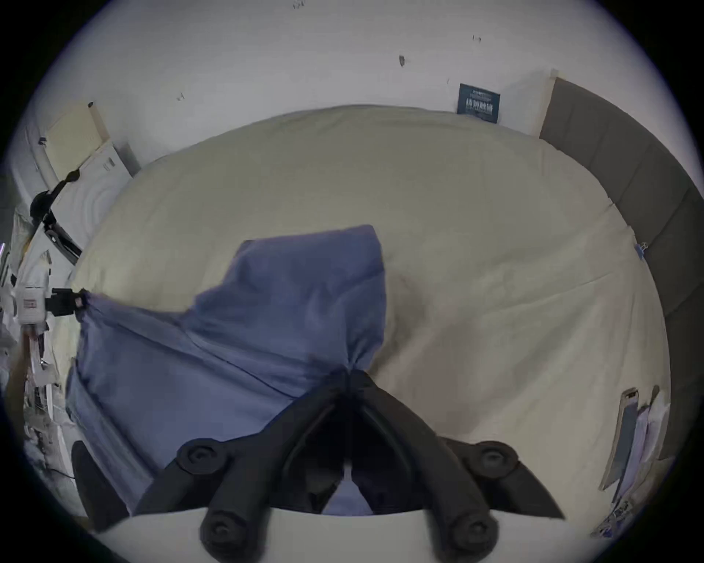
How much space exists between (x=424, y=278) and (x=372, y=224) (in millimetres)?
82

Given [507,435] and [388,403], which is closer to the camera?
[388,403]

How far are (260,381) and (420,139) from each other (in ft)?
1.519

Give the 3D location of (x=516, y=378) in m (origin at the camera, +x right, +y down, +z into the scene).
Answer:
(0.139, 0.082, 0.128)

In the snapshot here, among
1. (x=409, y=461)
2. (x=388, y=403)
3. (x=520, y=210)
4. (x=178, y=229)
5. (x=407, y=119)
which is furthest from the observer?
(x=407, y=119)

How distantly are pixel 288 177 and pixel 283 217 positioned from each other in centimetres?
9.7

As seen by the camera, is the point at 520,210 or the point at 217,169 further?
the point at 217,169

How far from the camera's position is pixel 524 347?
0.138 m

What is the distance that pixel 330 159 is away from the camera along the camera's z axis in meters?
0.307

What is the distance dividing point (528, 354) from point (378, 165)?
30.9 centimetres

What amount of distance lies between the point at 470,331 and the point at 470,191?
0.199m

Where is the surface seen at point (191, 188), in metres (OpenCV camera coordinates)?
(-0.342, -0.198, 0.328)

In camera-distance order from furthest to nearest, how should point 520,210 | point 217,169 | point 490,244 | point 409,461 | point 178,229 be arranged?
point 217,169, point 178,229, point 520,210, point 490,244, point 409,461

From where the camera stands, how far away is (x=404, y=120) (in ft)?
1.372

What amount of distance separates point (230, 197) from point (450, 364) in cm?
36.6

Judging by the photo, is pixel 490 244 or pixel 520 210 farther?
pixel 520 210

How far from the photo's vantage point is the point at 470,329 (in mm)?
155

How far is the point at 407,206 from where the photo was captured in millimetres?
231

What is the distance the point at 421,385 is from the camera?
140 millimetres

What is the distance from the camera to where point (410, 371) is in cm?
14.6

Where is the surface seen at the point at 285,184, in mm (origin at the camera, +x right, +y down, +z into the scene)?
(-100, -146, 279)

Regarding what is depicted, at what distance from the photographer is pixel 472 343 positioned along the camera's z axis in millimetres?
149

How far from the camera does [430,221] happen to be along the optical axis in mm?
215
